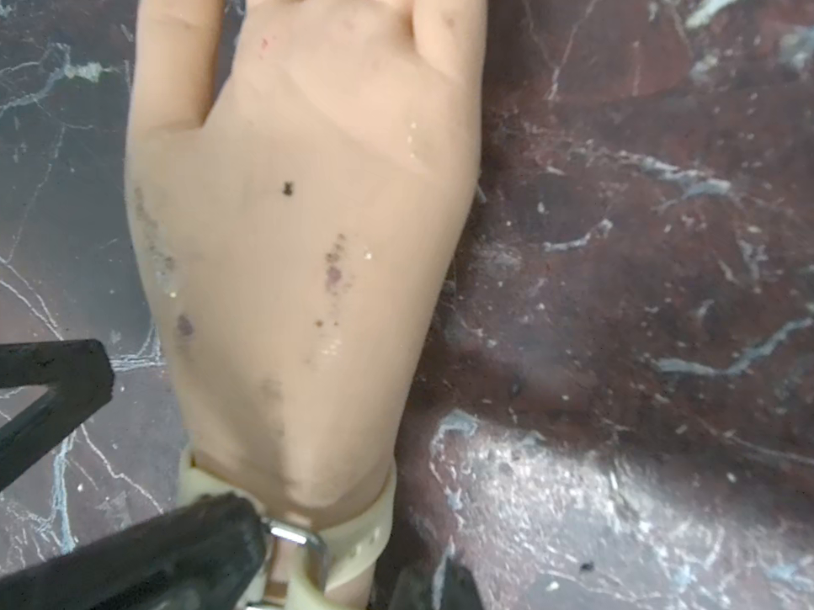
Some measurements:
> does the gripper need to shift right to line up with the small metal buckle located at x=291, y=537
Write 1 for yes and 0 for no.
0
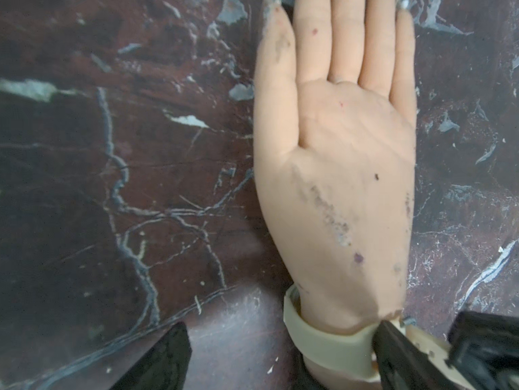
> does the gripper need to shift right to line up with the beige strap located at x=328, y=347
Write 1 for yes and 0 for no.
1
